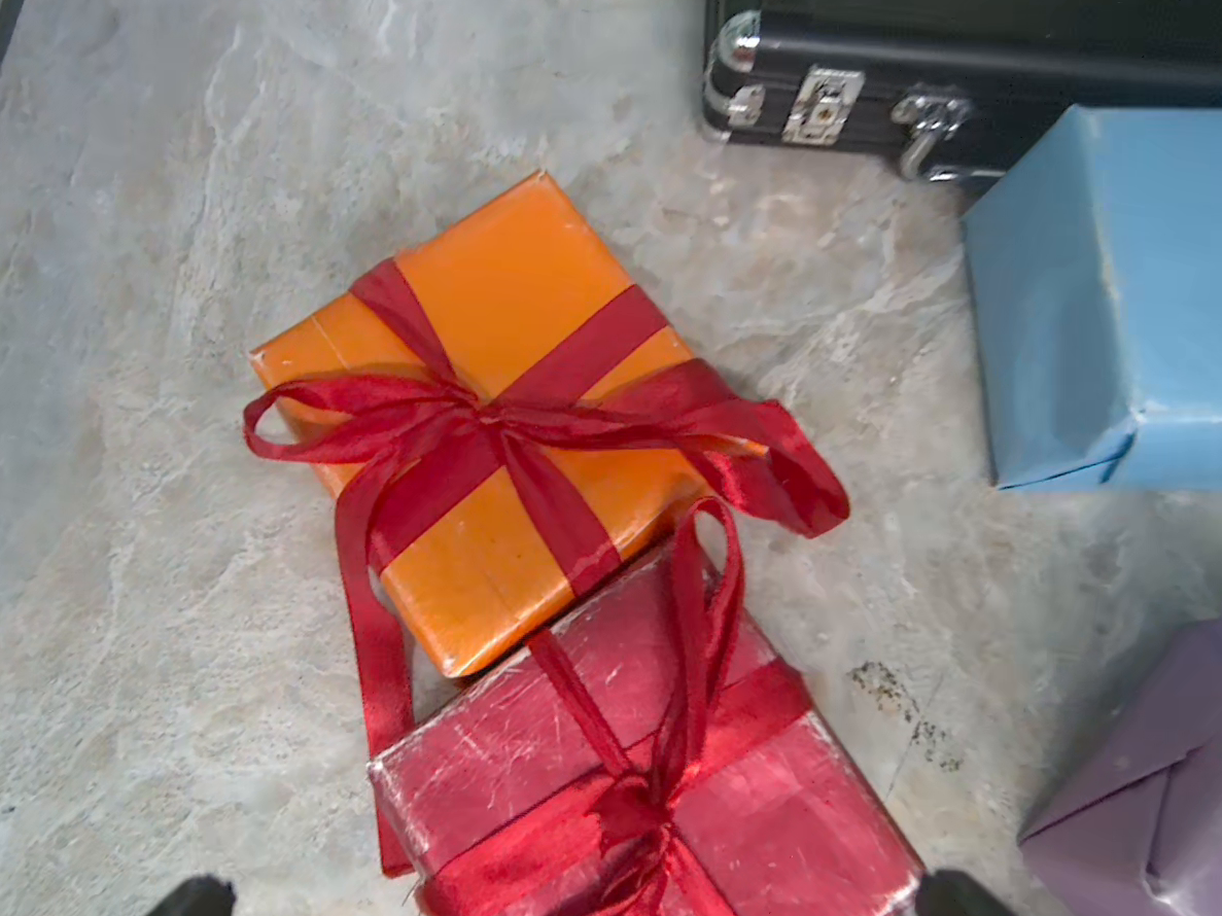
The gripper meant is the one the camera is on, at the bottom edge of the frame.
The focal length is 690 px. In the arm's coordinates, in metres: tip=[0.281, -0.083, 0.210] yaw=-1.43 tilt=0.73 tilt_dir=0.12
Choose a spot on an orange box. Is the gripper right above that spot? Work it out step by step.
Orange box: pixel (505, 302)
Spot straight below the gripper: (564, 786)
Gap right in the picture ≈ -0.021 m
Gap up in the picture ≈ 0.159 m
Picture right, in the arm's axes = (cos(yaw), sin(yaw)) = (cos(-1.43), sin(-1.43)) = (0.140, -0.990)
Picture up, in the arm's axes = (-sin(yaw), cos(yaw)) = (0.990, 0.140)
Move = gap right * picture right + gap up * picture up = -0.021 * (0.140, -0.990) + 0.159 * (0.990, 0.140) = (0.154, 0.043) m
Target = tip + move = (0.281, -0.083) + (0.154, 0.043) = (0.435, -0.040) m
Length of the move = sqrt(0.154^2 + 0.043^2) = 0.160 m
Lined up (within 0.02 m)? 0.160 >= 0.02, so no
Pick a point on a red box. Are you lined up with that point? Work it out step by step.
Red box: pixel (763, 837)
Spot straight below the gripper: (564, 786)
Gap right in the picture ≈ 0.064 m
Gap up in the picture ≈ -0.015 m
Picture right, in the arm's axes = (cos(yaw), sin(yaw)) = (cos(-1.43), sin(-1.43)) = (0.140, -0.990)
Picture up, in the arm's axes = (-sin(yaw), cos(yaw)) = (0.990, 0.140)
Move = gap right * picture right + gap up * picture up = 0.064 * (0.140, -0.990) + (-0.015) * (0.990, 0.140) = (-0.006, -0.065) m
Target = tip + move = (0.281, -0.083) + (-0.006, -0.065) = (0.275, -0.148) m
Length of the move = sqrt((-0.006)^2 + (-0.065)^2) = 0.065 m
Lined up (within 0.02 m)? 0.065 >= 0.02, so no
